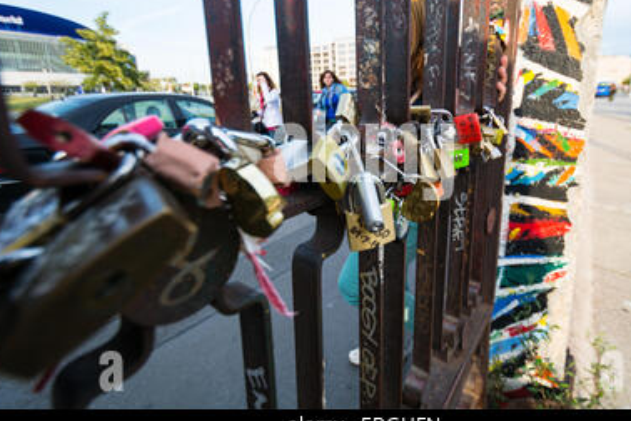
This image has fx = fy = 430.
What's the camera depth reading for the surface at (312, 269)? Use m. Round it. -> 0.32 m
Which is nearest the camera out of the padlock at (191, 269) and the yellow padlock at (329, 167)? -> the padlock
please estimate depth for the vertical metal bar at (312, 306)
Use m. Round it. -> 0.33 m
